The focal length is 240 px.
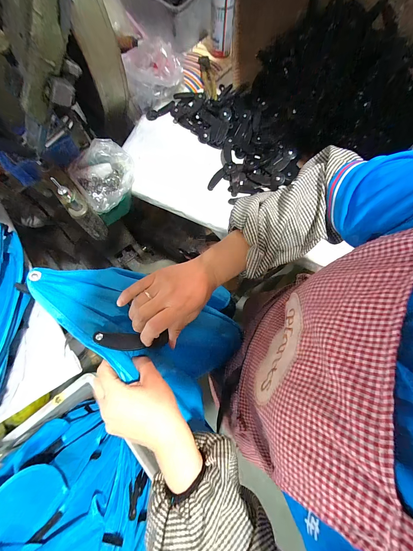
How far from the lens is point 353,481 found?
15.3cm

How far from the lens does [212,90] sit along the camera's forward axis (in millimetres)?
647

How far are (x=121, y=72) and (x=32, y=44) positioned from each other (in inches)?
16.21

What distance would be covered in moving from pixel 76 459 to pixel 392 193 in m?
0.925

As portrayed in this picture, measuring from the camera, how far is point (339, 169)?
0.981ft

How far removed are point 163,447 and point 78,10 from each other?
684 mm

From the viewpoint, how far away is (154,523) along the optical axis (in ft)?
0.782

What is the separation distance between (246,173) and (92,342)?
0.518m

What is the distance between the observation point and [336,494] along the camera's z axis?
6.25 inches

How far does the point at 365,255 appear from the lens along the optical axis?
23.7 centimetres

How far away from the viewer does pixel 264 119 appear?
0.614 metres

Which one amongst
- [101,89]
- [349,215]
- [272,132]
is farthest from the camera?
[272,132]

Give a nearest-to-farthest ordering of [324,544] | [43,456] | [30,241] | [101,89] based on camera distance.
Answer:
[324,544] < [101,89] < [43,456] < [30,241]

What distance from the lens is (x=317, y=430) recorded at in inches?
7.20

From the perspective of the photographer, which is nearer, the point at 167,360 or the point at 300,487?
the point at 300,487

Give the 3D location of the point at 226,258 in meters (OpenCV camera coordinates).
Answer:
(0.026, -0.024, 0.331)

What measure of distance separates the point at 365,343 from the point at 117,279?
294 mm

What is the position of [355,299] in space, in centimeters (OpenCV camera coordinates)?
(12.5, 2.0, 20.7)

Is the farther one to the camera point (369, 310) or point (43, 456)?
point (43, 456)

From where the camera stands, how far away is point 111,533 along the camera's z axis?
2.025ft

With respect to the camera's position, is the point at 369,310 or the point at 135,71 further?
the point at 135,71

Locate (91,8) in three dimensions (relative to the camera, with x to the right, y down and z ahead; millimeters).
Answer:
(-201, -464, 405)

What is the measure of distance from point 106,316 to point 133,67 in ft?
2.004
